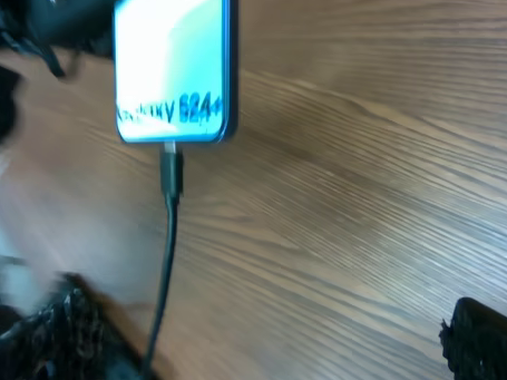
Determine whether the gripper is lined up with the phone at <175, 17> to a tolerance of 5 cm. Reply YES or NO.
NO

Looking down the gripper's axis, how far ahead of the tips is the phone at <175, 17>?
9.0 cm

